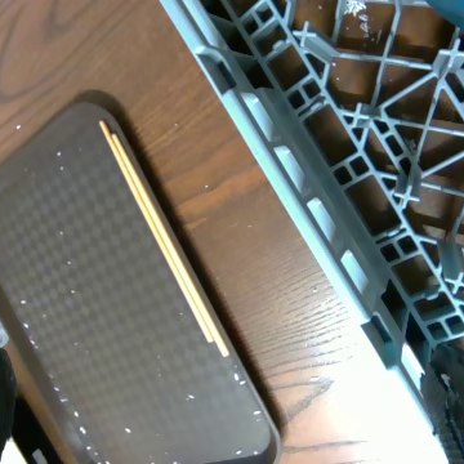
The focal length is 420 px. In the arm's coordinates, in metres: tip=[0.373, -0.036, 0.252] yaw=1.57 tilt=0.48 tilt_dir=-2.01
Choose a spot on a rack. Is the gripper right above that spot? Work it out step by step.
Rack: pixel (423, 193)
Where the gripper would land: (355, 211)
Offset right in the image ≈ 0.043 m
Offset up in the image ≈ 0.013 m
Image right, in the arm's axes = (cos(yaw), sin(yaw)) = (cos(1.57), sin(1.57)) = (0.001, 1.000)
Image up, in the arm's axes = (-sin(yaw), cos(yaw)) = (-1.000, 0.001)
Move = offset right * image right + offset up * image up = 0.043 * (0.001, 1.000) + 0.013 * (-1.000, 0.001) = (-0.013, 0.043) m
New position = tip + move = (0.373, -0.036) + (-0.013, 0.043) = (0.360, 0.007) m
Distance to move = sqrt((-0.013)^2 + 0.043^2) = 0.045 m
Lined up (within 0.02 m)? 0.045 >= 0.02, so no
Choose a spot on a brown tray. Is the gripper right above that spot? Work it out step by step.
Brown tray: pixel (62, 284)
Where the gripper would land: (355, 211)
Offset right in the image ≈ -0.321 m
Offset up in the image ≈ -0.116 m
Image right, in the arm's axes = (cos(yaw), sin(yaw)) = (cos(1.57), sin(1.57)) = (0.001, 1.000)
Image up, in the arm's axes = (-sin(yaw), cos(yaw)) = (-1.000, 0.001)
Move = offset right * image right + offset up * image up = -0.321 * (0.001, 1.000) + (-0.116) * (-1.000, 0.001) = (0.116, -0.321) m
New position = tip + move = (0.373, -0.036) + (0.116, -0.321) = (0.489, -0.357) m
Distance to move = sqrt(0.116^2 + (-0.321)^2) = 0.341 m
Lined up (within 0.02 m)? 0.341 >= 0.02, so no
